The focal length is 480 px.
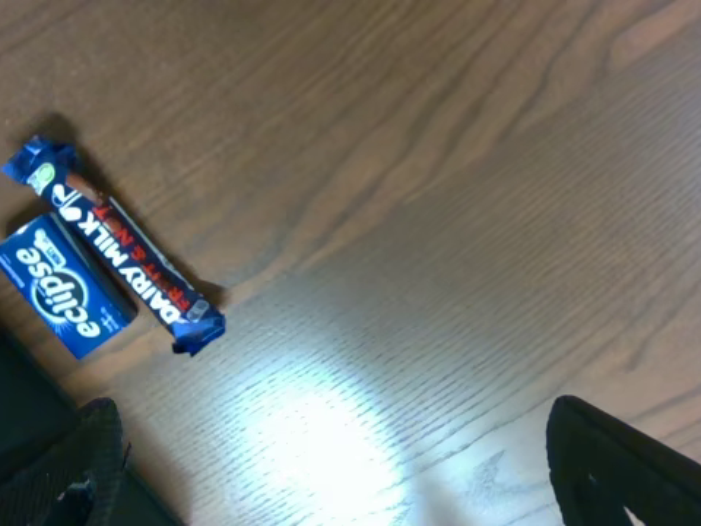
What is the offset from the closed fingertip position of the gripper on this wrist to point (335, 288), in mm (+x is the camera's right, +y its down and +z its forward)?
(-5, -19, 201)

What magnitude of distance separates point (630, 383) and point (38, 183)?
388 millimetres

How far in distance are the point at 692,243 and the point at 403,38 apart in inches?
9.00

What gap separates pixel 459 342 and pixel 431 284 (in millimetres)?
44

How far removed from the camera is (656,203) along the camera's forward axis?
309 millimetres

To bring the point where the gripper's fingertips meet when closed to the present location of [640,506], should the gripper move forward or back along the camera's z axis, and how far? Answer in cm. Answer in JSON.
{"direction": "back", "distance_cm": 2.7}

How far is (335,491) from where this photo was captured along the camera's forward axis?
32.2 centimetres

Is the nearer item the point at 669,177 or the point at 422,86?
the point at 422,86

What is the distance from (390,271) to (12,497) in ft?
0.809

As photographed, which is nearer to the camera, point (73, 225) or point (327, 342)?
point (73, 225)

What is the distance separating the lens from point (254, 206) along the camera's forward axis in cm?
28.1

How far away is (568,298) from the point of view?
314 mm

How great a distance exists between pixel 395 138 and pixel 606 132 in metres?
0.132

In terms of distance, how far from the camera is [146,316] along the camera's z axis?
28.6 cm

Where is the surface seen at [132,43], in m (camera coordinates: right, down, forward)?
(-0.122, -0.123, 0.257)

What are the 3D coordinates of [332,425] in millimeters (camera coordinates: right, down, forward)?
(-12, 108, 313)

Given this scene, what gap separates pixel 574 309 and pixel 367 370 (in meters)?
0.141

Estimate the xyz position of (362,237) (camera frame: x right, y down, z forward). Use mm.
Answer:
(7, -16, 292)

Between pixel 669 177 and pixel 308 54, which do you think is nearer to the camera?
pixel 308 54

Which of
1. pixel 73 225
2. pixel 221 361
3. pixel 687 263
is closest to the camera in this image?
pixel 73 225

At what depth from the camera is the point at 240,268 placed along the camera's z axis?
287 millimetres

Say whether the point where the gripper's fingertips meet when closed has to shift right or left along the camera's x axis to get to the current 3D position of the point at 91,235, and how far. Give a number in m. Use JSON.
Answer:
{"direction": "left", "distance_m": 0.134}

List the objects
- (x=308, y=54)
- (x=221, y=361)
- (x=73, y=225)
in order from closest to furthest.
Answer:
(x=73, y=225) → (x=308, y=54) → (x=221, y=361)

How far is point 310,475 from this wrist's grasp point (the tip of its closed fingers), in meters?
0.249

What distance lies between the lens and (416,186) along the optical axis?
0.289m

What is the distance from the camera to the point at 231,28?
0.858ft

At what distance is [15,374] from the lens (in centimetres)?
26.5
